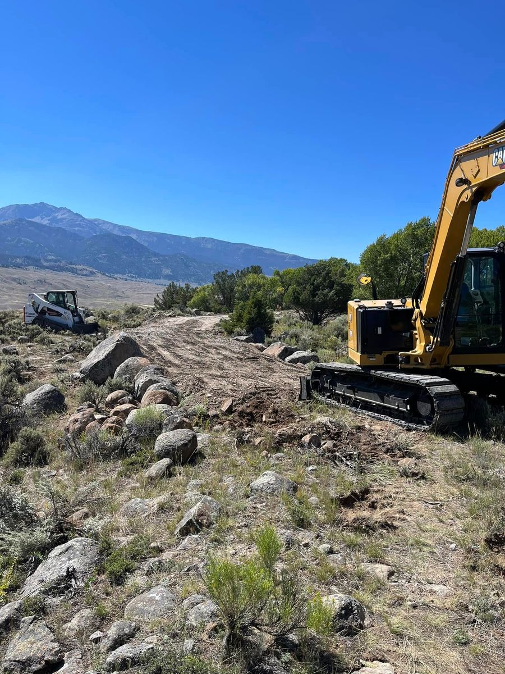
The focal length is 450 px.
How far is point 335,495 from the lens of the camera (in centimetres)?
557

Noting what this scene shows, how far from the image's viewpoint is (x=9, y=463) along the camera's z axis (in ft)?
25.6

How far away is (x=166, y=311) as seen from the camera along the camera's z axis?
36.1 m

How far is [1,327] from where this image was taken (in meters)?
23.8

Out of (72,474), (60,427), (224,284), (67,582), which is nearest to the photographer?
(67,582)

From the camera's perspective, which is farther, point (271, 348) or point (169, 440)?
point (271, 348)

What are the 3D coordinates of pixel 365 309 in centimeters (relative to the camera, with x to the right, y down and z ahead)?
(232, -56, 923)

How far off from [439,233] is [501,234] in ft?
105

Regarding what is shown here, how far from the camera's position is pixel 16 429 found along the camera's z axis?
29.7 feet

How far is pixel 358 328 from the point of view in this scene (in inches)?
367

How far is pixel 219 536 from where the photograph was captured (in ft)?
15.3

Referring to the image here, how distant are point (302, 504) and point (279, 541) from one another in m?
1.10

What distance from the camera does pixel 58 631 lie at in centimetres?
348

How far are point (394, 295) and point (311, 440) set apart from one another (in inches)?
797

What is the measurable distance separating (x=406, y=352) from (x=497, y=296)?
1.89 m

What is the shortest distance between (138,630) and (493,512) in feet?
12.3

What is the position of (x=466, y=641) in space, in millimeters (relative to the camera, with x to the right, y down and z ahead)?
(1538, 2193, 3229)

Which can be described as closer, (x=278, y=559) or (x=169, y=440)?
(x=278, y=559)

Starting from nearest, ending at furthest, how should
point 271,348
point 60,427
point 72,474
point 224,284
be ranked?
point 72,474
point 60,427
point 271,348
point 224,284

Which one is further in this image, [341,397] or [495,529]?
[341,397]

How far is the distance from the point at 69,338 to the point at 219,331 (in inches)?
300

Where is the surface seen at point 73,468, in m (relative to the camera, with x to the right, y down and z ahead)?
(-2.89, 2.12, 7.25)

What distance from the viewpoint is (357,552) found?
4.38 metres
